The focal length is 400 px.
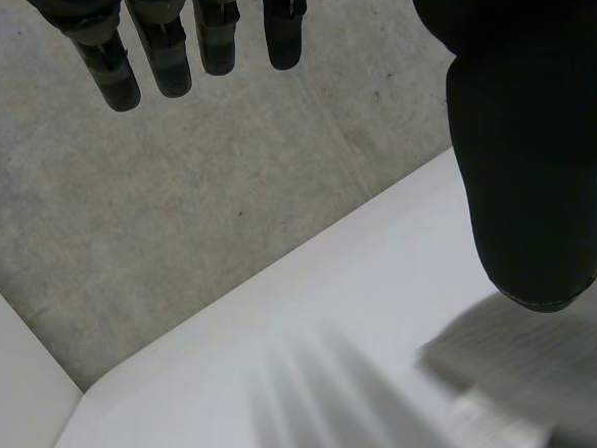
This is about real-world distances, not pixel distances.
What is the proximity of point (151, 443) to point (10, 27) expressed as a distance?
581 mm

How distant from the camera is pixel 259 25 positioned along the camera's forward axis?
63.5cm

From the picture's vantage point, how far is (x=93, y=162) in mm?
603

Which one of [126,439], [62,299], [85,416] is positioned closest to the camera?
[126,439]

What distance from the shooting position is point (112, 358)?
25.19 inches

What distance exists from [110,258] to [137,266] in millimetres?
41

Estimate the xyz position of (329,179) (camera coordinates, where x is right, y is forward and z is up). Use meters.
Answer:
(0.054, 0.691, 0.076)

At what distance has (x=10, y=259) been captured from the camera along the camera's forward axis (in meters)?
0.592

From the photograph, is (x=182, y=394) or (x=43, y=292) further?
(x=43, y=292)

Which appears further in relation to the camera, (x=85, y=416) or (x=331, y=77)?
(x=331, y=77)

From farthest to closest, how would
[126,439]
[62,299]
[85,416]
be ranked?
[62,299], [85,416], [126,439]

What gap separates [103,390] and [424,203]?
1.751ft

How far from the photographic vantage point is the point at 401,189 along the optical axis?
666mm

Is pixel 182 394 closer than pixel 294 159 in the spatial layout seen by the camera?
Yes

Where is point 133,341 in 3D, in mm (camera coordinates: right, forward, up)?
(-266, 645, -189)

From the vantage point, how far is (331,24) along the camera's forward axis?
26.04 inches

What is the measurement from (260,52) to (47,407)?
0.597 metres

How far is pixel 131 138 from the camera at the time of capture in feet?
2.005

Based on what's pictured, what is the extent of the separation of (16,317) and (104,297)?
119mm

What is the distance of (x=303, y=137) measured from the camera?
0.672 meters

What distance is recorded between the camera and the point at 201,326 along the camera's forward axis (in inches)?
23.64

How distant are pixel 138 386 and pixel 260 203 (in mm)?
321

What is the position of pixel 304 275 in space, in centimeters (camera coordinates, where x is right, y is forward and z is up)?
(0.8, 56.9, -7.3)
